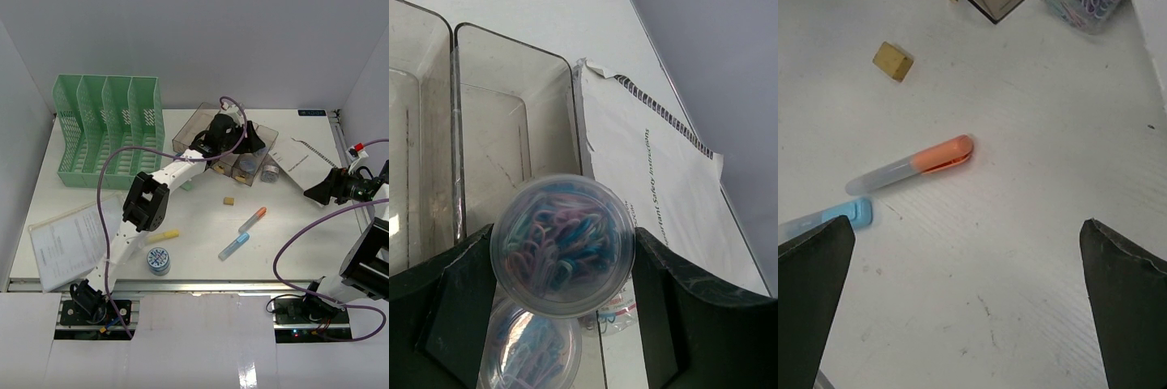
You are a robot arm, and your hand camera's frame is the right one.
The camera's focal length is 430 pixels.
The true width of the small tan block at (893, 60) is 22 mm.
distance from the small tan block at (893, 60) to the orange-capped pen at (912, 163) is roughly 100 mm
